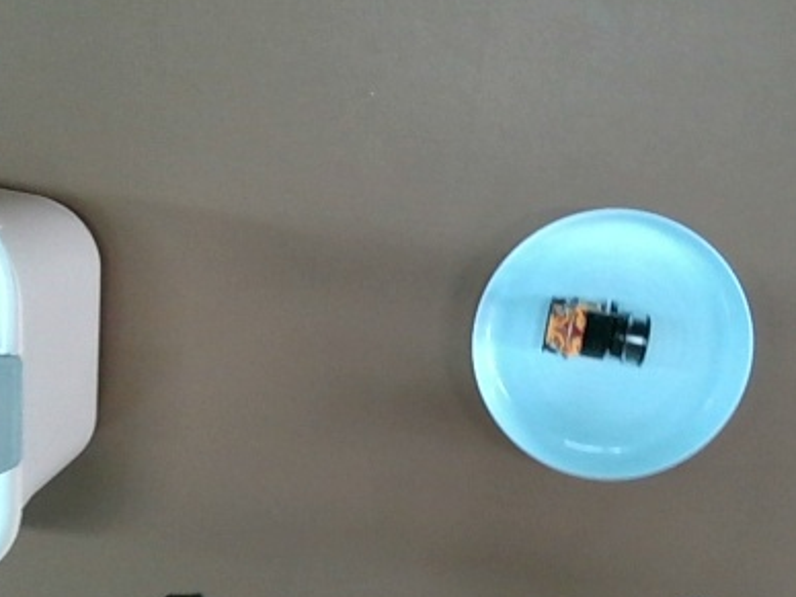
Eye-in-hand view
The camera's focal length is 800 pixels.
the blue plate at (598, 419) width estimate = 18.4 centimeters
